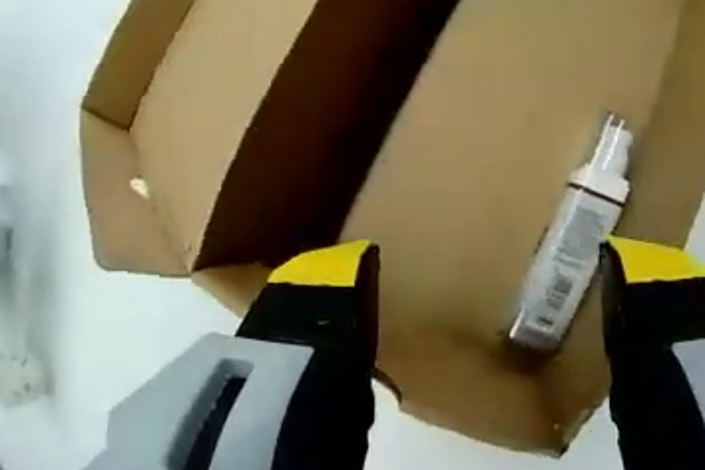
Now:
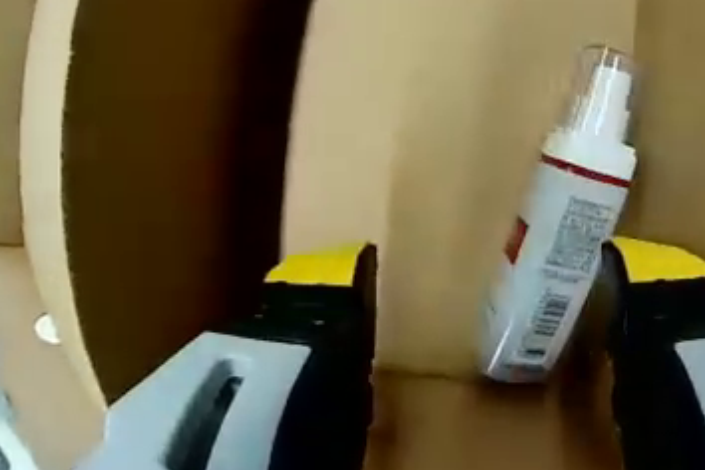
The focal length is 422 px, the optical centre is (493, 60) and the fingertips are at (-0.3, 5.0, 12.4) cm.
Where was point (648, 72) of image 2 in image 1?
[651, 138]
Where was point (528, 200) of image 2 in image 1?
[551, 205]
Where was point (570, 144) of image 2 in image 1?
[585, 173]
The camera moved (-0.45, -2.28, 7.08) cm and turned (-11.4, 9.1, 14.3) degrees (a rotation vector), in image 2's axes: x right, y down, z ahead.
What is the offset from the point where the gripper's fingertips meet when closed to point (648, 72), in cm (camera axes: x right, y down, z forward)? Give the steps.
Match in image 1: (651, 138)
Lens distortion: too large to triangulate
Depth ≈ 14.7 cm
Right of the camera ≈ 5.6 cm
Down from the camera ≈ 0.4 cm
From the fingertips = (right, down, depth) - fingertips = (5.6, 0.4, 14.7) - (-0.3, 5.0, 12.4) = (5.9, -4.6, 2.3) cm
Is that point where the fingertips would close? no
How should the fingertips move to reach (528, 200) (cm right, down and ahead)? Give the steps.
Match in image 1: (551, 205)
Lens distortion: small
Corrected for the turn = (551, 205) rotated by (11.4, -9.1, -14.3) degrees = (505, 106)
Disparity in y = 106 - 200 = -94 px
Pixels from centre = 106 - 60 = 46 px
Depth = (focal length · move down - pixels from centre · move ahead) / disparity = (422 · (-2.28) - 46 · 7.08) / (-94) = (-962.16 - 325.68) / (-94) = -1287.84 / (-94) = 13.7 cm
Right of the camera ≈ 1.2 cm
Down from the camera ≈ 4.7 cm
From the fingertips = (right, down, depth) - fingertips = (1.2, 4.7, 13.7) - (-0.3, 5.0, 12.4) = (1.5, -0.3, 1.3) cm
Is that point where the fingertips would close? maybe
